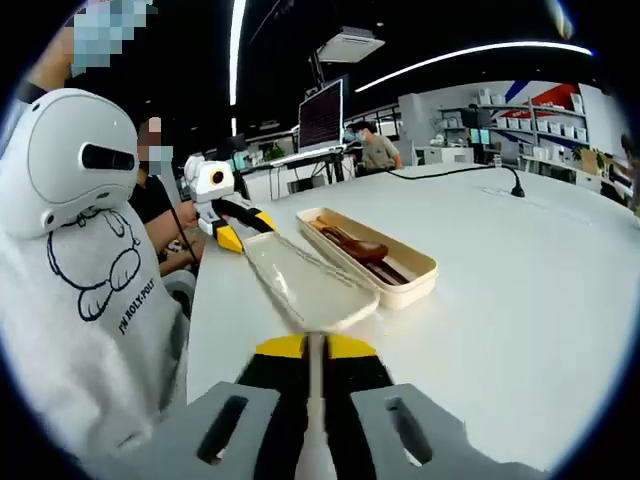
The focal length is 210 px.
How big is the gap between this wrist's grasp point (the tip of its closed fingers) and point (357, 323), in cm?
1.9

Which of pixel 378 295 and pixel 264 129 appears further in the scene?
pixel 264 129

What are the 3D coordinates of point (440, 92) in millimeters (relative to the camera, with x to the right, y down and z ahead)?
(2987, -3564, 3536)

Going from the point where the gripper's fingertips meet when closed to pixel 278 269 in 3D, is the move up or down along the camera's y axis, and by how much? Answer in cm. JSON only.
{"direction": "up", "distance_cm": 2.4}

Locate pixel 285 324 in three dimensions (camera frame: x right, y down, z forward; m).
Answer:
(-0.024, 0.064, 0.148)

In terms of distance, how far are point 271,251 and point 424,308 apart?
0.189 metres

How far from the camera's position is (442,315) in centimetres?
12.1

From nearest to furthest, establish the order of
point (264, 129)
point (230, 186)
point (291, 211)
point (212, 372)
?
point (212, 372)
point (230, 186)
point (291, 211)
point (264, 129)

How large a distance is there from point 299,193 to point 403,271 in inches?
20.15

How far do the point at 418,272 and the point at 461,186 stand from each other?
410 millimetres

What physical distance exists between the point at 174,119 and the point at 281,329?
5379 mm

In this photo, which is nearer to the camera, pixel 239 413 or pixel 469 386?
pixel 239 413

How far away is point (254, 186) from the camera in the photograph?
1.926m

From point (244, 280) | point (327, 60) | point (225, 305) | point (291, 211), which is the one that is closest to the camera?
point (225, 305)

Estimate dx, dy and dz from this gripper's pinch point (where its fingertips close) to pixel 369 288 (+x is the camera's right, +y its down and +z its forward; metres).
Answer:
(0.027, -0.020, 0.020)

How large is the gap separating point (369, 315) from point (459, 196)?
0.363 metres

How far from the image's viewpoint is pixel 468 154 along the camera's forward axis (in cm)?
279.2

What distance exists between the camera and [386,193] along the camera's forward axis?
45.5cm

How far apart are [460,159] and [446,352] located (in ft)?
12.524

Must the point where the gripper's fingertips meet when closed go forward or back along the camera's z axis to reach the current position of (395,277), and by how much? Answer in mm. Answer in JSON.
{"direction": "forward", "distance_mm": 40}

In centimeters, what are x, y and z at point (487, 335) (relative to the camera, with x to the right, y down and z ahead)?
(10.8, 6.1, 9.1)

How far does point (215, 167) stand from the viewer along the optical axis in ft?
1.029

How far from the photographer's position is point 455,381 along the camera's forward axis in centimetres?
7.5

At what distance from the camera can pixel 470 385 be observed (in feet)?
0.223

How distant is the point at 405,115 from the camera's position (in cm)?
459.1

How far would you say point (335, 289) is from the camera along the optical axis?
0.161 metres
